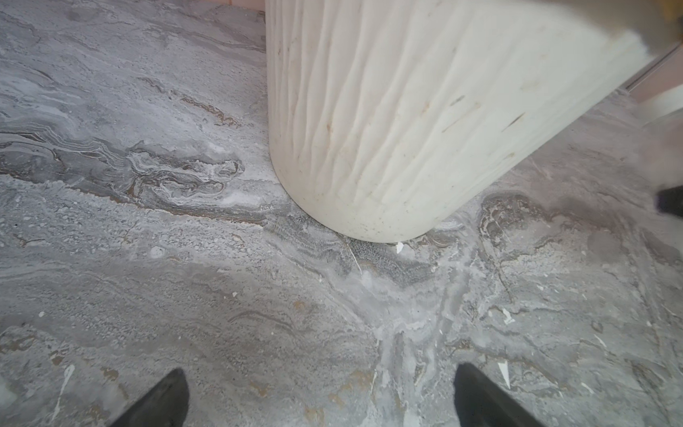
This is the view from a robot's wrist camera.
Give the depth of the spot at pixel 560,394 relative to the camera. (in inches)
roughly 10 inches

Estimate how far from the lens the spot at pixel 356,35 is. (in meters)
roughly 0.13 meters

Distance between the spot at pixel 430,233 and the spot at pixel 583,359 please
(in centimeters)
roughly 18 centimeters

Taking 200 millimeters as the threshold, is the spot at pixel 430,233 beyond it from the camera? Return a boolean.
true

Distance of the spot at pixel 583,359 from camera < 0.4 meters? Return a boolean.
true

